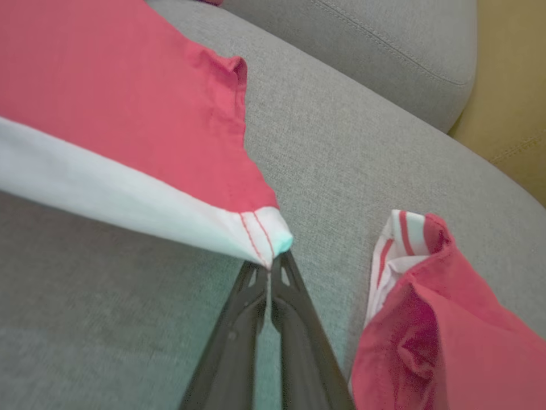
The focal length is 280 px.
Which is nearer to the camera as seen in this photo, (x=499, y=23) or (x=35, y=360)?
(x=35, y=360)

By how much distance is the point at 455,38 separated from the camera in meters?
0.447

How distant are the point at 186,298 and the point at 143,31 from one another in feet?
0.528

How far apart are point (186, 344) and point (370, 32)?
1.362 ft

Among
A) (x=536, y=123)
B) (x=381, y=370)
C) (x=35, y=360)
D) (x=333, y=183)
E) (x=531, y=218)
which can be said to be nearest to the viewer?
(x=35, y=360)

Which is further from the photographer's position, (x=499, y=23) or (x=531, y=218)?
(x=499, y=23)

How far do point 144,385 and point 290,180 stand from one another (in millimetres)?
133

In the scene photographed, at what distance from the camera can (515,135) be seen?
367 millimetres

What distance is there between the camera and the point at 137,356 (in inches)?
4.42

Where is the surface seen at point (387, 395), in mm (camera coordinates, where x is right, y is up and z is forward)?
(54, -89, 125)

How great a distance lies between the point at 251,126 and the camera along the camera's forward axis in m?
0.191

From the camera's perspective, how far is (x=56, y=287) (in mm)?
112

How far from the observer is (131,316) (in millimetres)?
117

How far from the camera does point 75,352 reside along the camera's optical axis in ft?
0.346

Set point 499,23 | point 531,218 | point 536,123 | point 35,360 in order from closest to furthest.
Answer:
point 35,360 < point 531,218 < point 536,123 < point 499,23

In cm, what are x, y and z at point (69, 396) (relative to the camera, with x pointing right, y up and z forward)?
(-8.0, -7.4, 9.9)

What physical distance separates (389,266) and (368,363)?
5.6 centimetres

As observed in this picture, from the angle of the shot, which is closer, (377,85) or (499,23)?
(377,85)

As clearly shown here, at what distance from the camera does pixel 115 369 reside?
0.108 metres

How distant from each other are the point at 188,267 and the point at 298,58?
20.5 centimetres

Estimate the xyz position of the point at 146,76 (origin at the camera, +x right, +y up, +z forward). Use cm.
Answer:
(-7.1, 7.2, 16.0)

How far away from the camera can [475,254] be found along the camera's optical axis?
216 mm

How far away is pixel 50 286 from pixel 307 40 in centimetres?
39.0
